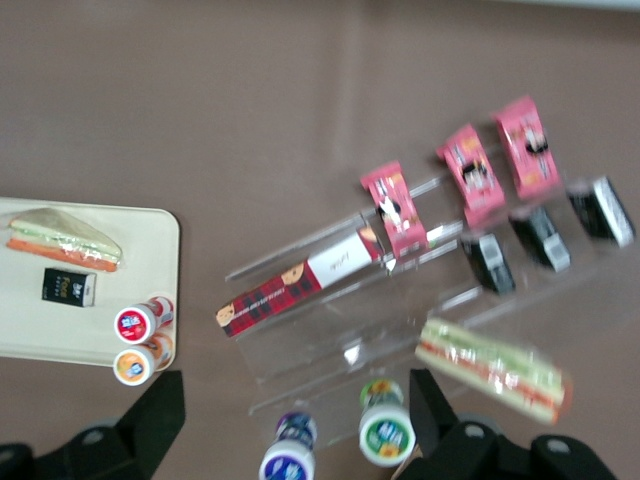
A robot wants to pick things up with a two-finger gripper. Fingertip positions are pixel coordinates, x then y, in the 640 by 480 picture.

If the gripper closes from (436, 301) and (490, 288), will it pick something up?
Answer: No

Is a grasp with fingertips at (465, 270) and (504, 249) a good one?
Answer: Yes

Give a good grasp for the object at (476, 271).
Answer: [[466, 271], [506, 253]]

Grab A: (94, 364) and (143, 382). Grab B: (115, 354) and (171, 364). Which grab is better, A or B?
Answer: B

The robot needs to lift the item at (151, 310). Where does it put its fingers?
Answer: [[119, 348], [169, 367]]

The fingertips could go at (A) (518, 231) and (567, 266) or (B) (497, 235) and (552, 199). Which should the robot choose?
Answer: B

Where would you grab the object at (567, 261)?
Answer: [[509, 254], [561, 217]]

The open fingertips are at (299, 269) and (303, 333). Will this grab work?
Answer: No

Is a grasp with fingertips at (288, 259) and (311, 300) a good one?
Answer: Yes

